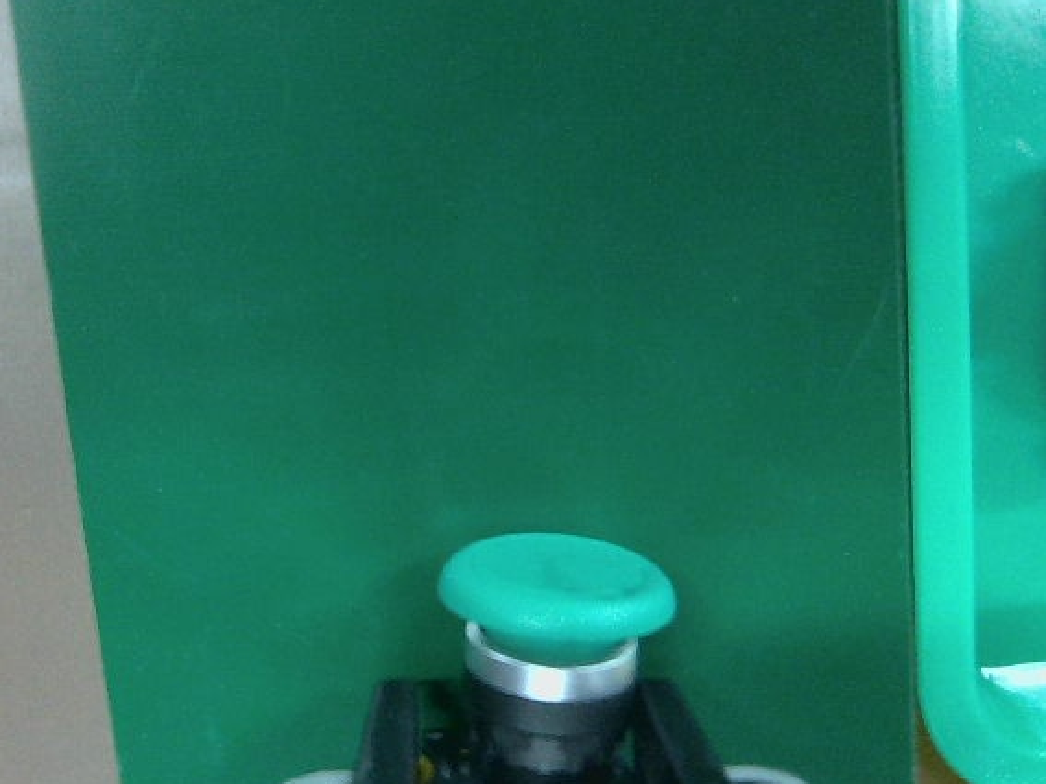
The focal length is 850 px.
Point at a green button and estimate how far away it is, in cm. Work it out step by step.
Pixel: (558, 598)
Edge pixels: (441, 599), (674, 599)
Apparent size = 674 - 441 = 233 px
True size ≈ 4.0 cm
Depth = focal length × true size / apparent size = 850 × 4.0 / 233 = 14.6 cm
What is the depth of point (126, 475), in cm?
14.8
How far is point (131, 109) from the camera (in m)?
0.14
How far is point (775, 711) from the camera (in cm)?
15.9
